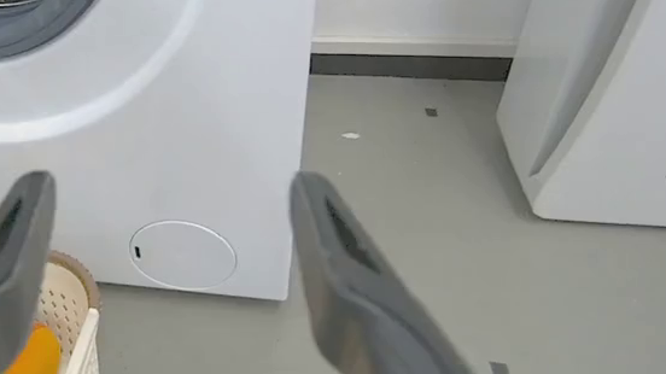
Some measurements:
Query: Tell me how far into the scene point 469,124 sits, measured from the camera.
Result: Roughly 0.991 m.
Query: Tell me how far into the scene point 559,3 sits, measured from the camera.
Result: Roughly 0.754 m.
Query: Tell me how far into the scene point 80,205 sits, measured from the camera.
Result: Roughly 0.554 m.
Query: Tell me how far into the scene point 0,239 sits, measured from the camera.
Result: Roughly 0.085 m.
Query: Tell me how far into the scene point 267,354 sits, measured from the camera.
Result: Roughly 0.648 m.
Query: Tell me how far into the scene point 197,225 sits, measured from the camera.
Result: Roughly 0.576 m.
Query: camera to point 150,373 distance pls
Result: Roughly 0.607 m.
